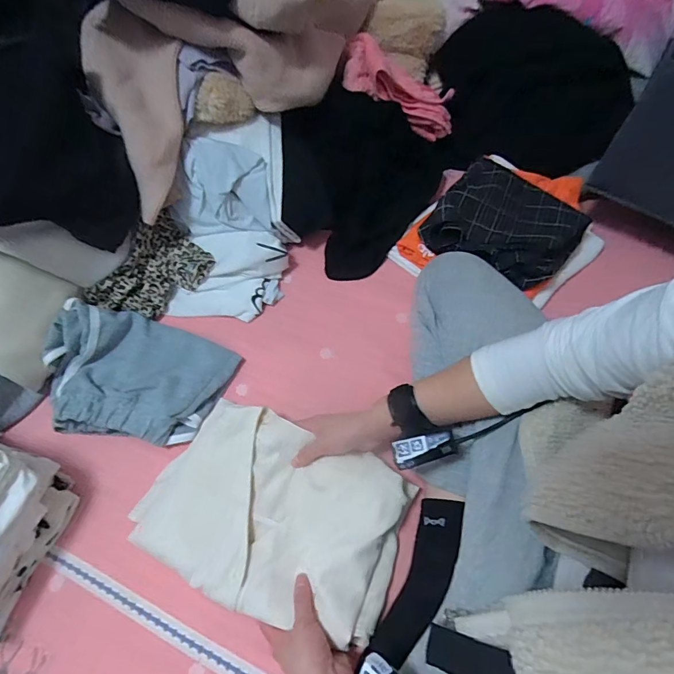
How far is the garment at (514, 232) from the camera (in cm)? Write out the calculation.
Edge pixels: (446, 193), (562, 267)
Real span ≈ 21.5 cm
Apparent span = √((562 − 446)² + (267 − 193)²) = 138 px
Focal length ≈ 430 px
Distance = focal length × real span / apparent span = 430 × 21.5 / 138 = 67.0 cm
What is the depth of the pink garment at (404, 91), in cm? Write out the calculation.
Edge pixels: (345, 53), (450, 126)
Real span ≈ 22.9 cm
Apparent span = √((450 − 345)² + (126 − 53)²) = 128 px
Distance = focal length × real span / apparent span = 430 × 22.9 / 128 = 76.9 cm
